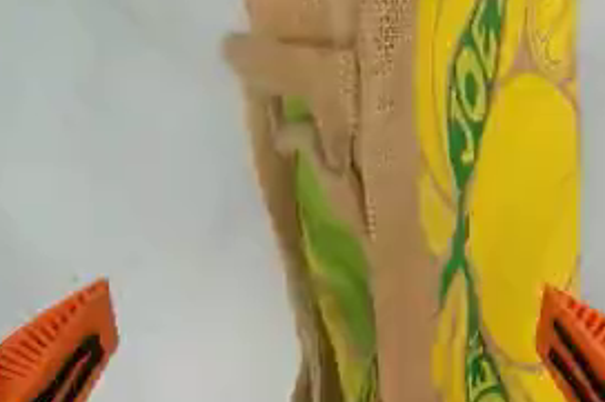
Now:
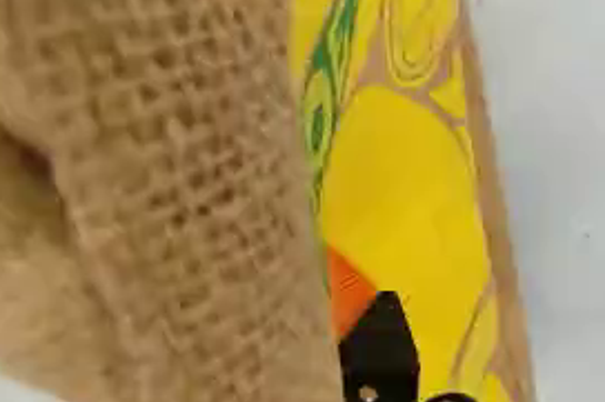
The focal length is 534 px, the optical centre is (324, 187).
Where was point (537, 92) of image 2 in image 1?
hidden
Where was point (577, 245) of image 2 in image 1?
out of view
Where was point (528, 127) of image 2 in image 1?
hidden
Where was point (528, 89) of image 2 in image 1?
hidden
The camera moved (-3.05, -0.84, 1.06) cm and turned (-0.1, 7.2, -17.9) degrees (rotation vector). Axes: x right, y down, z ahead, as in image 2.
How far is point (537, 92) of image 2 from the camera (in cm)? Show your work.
In image 1: hidden, so can't triangulate
Depth by eye ≈ 38.4 cm
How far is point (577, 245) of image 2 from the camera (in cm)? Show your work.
In image 1: out of view, so can't triangulate
Depth by eye ≈ 40.5 cm
